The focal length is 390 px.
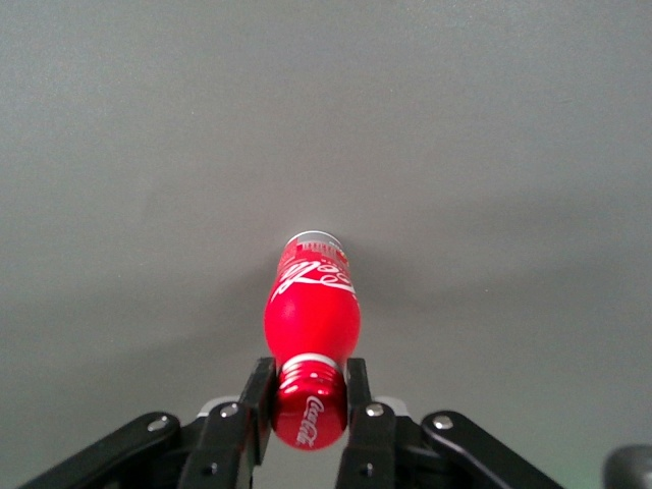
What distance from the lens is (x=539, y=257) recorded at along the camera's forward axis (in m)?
0.328

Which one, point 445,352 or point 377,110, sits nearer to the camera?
point 377,110

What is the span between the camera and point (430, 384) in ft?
1.163

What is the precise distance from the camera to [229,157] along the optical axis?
0.292 metres

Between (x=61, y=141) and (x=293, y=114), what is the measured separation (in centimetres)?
17.0

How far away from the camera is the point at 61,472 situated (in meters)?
0.087

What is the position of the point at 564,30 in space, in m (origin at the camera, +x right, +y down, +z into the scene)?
(0.169, -0.155, 0.280)

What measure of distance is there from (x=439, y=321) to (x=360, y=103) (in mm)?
192

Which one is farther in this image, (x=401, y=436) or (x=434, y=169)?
(x=434, y=169)

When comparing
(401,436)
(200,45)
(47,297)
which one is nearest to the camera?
(401,436)

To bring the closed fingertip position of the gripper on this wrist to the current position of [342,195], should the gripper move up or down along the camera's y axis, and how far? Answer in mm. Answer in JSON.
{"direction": "up", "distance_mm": 92}

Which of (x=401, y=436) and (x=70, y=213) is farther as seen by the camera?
(x=70, y=213)

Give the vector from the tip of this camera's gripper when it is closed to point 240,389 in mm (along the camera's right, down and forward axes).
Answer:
(-69, 74, 190)

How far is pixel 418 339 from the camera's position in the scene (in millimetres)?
342

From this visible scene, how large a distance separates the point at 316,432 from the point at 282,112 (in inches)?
8.75

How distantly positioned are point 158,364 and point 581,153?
38.7cm

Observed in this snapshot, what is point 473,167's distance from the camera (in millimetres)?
305

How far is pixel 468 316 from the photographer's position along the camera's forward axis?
0.339 m

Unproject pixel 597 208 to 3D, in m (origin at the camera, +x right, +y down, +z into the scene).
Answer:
(0.219, -0.030, 0.319)

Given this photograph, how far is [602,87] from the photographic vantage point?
29.3cm

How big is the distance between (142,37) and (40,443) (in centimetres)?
35.4

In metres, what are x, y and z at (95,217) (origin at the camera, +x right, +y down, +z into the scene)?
(-0.180, -0.021, 0.299)

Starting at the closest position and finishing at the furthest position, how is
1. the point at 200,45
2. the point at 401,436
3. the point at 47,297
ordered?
the point at 401,436
the point at 200,45
the point at 47,297

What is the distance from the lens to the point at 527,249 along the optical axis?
326 millimetres

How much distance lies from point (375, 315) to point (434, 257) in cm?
7.0

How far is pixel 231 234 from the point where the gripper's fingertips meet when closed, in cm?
17.9

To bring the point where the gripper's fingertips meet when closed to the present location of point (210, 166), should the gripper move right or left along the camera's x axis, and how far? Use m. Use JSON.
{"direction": "left", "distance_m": 0.080}
